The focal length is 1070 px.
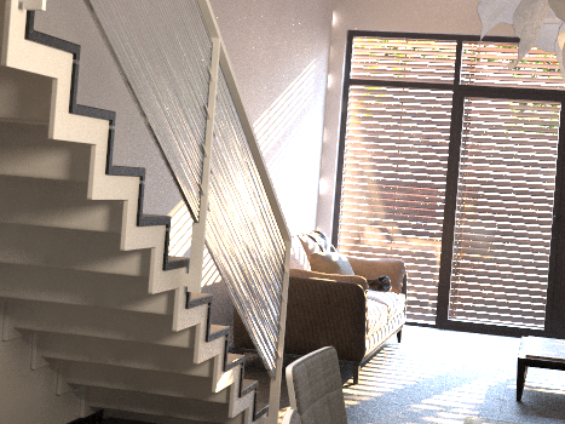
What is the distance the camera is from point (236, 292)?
473 cm

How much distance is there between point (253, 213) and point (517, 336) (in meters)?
6.18

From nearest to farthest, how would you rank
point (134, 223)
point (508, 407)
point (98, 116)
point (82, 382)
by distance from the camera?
point (98, 116), point (134, 223), point (82, 382), point (508, 407)

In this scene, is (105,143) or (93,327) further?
(93,327)

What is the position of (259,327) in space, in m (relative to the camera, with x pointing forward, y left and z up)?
(5.16, 0.11, -0.55)

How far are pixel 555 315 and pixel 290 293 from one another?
3936mm

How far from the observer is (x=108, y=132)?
3.35 metres

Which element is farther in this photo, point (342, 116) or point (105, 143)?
point (342, 116)

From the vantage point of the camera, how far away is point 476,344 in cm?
972

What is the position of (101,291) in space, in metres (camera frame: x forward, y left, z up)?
(4.28, 0.72, -0.31)

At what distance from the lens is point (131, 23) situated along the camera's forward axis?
3.32 m

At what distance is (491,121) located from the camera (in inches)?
415

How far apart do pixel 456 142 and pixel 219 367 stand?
6.29 m

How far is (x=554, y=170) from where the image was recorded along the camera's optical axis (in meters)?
10.4

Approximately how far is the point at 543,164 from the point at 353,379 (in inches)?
159

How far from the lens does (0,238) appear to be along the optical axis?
4.06 meters

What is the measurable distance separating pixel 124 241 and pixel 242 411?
2.04 meters

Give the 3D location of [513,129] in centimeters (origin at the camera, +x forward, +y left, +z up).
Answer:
(1050, -227, 82)

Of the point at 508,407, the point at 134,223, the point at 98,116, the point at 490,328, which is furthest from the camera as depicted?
the point at 490,328

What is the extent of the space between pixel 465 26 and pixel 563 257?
243 cm

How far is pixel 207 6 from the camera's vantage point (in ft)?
13.0

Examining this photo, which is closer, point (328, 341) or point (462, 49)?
point (328, 341)

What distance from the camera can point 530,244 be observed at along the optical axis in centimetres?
1048
